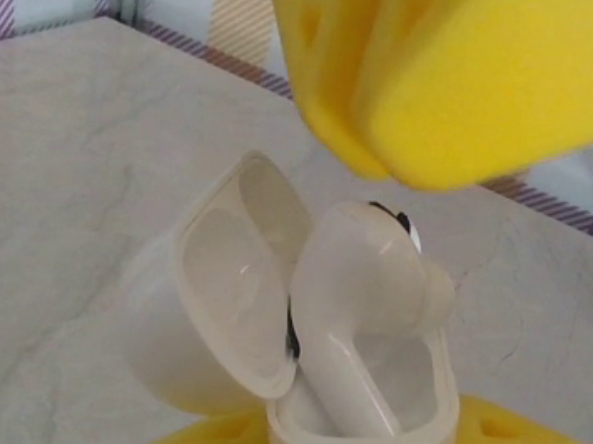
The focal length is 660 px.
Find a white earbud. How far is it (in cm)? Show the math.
Pixel: (364, 281)
Endpoints: (323, 406), (400, 222)
Apparent span = √((400 - 323)² + (406 - 222)²) = 199 px
Actual span ≈ 2.2 cm
Depth = focal length × actual span / apparent span = 660 × 2.2 / 199 = 7.3 cm
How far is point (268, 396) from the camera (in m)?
0.064
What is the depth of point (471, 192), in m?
0.672
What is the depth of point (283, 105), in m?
0.725
